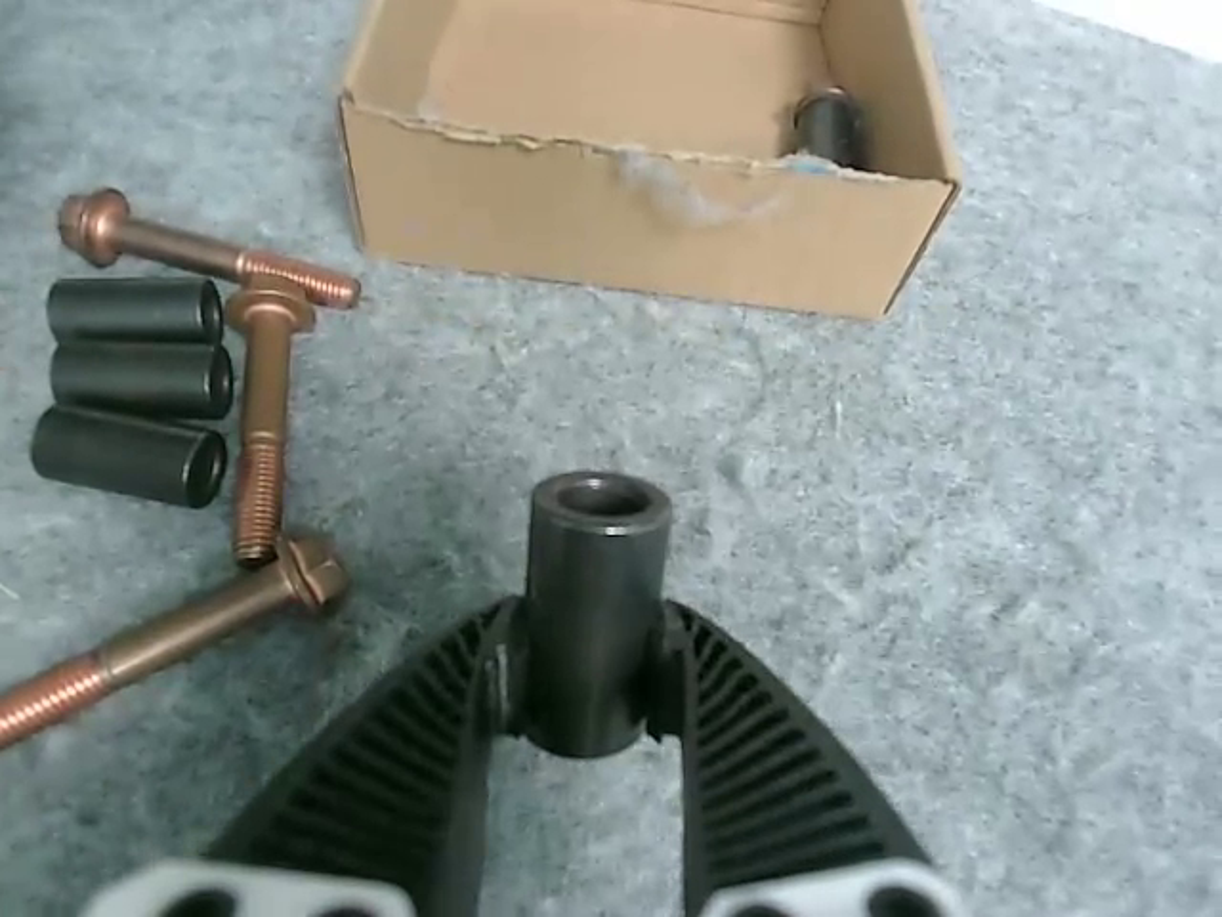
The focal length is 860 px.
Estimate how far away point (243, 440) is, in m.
0.200
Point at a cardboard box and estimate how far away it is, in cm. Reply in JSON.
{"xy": [587, 142], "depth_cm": 20.6}
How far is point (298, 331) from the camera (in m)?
0.225
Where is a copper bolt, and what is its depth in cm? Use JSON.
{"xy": [100, 228], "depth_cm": 22.0}
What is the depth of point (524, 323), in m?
0.239
